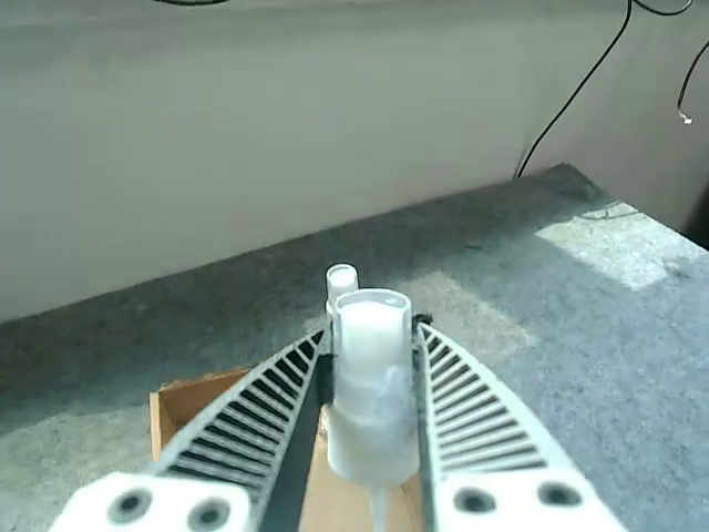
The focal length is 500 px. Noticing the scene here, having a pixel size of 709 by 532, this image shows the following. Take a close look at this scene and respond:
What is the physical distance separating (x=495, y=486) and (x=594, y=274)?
50.4 cm

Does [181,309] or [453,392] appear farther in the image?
[181,309]

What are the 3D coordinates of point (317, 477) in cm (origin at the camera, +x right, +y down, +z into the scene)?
(-2.4, 14.1, 33.4)

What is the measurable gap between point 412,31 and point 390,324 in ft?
1.332

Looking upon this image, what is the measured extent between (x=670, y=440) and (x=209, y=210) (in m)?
0.422

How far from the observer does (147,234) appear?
0.443 m

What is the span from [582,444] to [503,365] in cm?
8.2

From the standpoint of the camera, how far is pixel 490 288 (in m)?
0.495

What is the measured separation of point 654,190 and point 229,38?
2.836 feet

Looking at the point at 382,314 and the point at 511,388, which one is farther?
the point at 511,388

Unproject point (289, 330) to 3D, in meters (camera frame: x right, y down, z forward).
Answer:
(-0.056, 0.057, 0.434)

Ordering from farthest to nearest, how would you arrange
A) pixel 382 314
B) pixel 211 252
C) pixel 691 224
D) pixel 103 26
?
pixel 691 224, pixel 211 252, pixel 103 26, pixel 382 314

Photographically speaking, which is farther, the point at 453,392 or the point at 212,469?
the point at 453,392

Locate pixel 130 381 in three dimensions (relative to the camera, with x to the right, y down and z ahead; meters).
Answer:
(-0.171, 0.089, 0.384)

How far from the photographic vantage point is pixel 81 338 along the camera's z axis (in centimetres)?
41.2

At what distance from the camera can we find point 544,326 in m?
0.460

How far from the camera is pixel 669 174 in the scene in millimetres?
936

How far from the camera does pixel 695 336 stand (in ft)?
1.519

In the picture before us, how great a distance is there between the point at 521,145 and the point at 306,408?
0.612 metres

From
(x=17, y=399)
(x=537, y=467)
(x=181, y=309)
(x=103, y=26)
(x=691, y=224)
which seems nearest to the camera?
(x=537, y=467)

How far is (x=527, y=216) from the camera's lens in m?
0.602

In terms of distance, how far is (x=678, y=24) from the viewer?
676mm

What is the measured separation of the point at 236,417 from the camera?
0.325 feet
